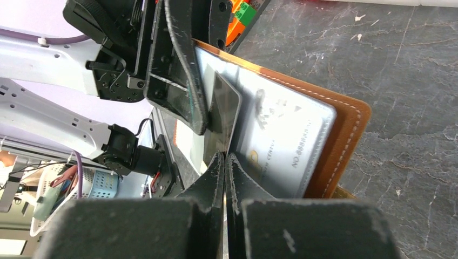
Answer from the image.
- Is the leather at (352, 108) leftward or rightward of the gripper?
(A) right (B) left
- (A)
